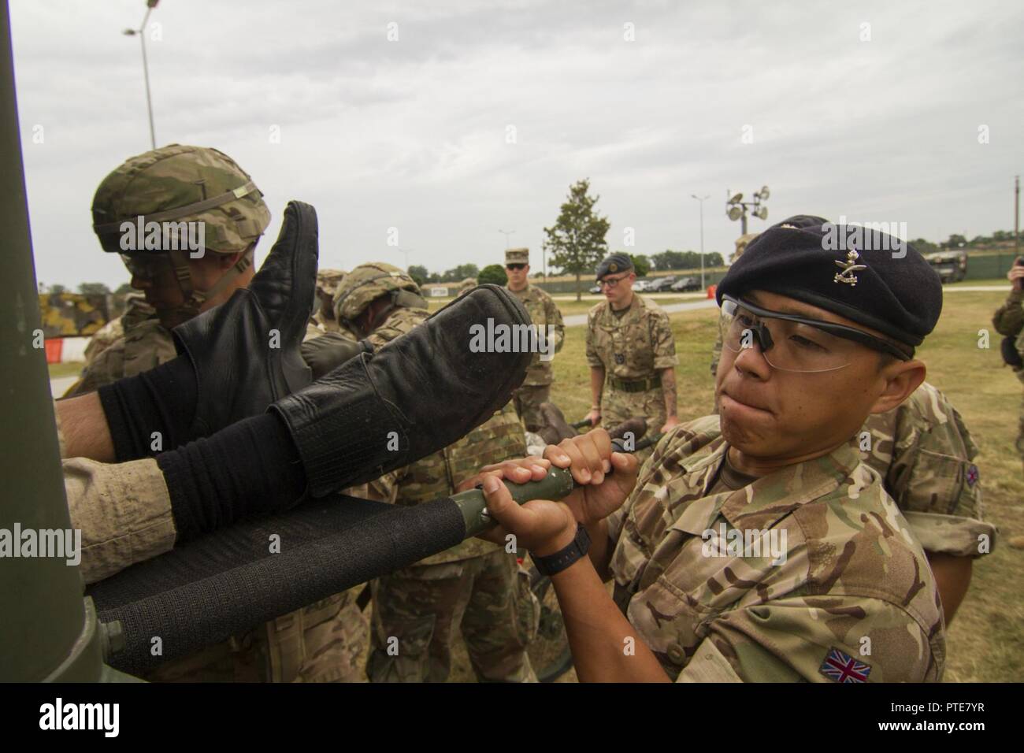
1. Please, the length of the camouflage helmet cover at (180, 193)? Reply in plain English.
around 26.6 cm
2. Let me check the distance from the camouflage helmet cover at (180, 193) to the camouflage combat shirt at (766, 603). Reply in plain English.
Around 99.9 cm, point to point.
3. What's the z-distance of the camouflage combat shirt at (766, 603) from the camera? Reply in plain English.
Looks like 89.4 cm.
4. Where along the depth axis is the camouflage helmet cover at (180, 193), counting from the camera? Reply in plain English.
Somewhere near 119.3 cm.
